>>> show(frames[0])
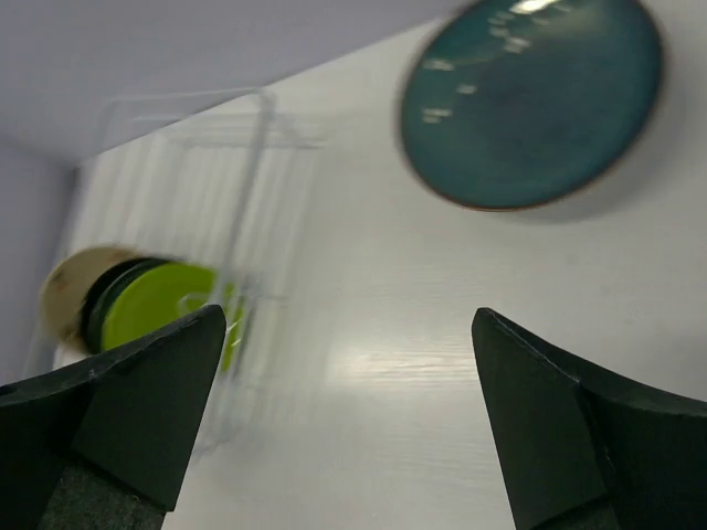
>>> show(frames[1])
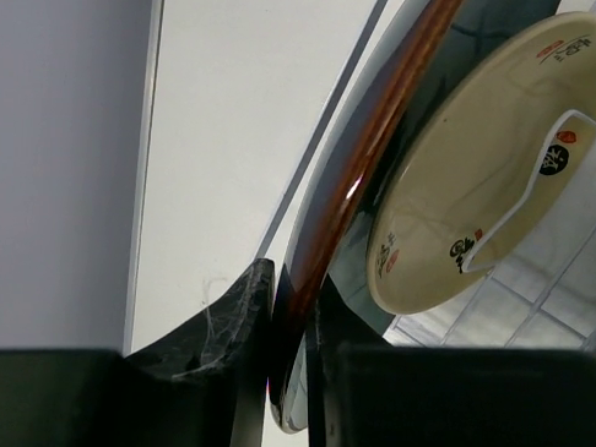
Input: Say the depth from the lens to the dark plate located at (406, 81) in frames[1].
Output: approximately 9.2 cm
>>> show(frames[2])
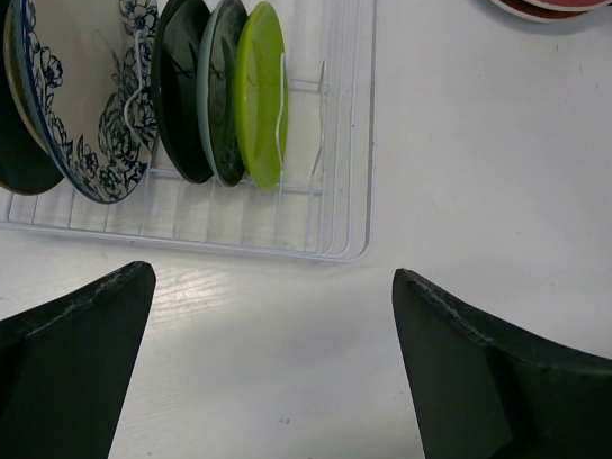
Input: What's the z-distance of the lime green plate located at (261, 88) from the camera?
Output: approximately 32.7 cm
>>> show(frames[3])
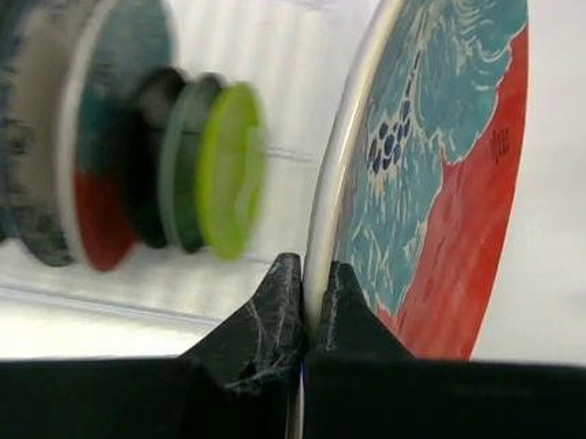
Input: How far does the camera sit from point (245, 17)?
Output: approximately 59.0 cm
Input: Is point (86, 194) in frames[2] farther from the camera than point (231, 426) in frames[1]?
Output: yes
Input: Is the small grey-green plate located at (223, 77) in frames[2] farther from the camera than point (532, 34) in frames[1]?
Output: yes
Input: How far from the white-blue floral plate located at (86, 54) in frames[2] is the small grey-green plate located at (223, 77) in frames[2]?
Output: approximately 9.6 cm
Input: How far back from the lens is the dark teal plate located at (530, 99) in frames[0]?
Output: approximately 36.9 cm
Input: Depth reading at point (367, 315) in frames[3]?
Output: approximately 10.0 cm
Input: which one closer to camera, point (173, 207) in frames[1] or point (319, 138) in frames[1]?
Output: point (319, 138) in frames[1]
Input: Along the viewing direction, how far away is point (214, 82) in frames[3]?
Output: approximately 41.9 cm
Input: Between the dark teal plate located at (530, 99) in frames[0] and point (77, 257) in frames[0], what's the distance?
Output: approximately 53.4 cm
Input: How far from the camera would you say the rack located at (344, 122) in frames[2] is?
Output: approximately 46.3 cm
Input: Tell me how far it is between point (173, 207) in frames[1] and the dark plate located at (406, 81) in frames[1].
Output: approximately 34.2 cm
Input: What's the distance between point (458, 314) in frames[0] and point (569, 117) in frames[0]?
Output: approximately 19.1 cm
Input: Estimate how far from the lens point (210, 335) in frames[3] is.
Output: approximately 9.3 cm
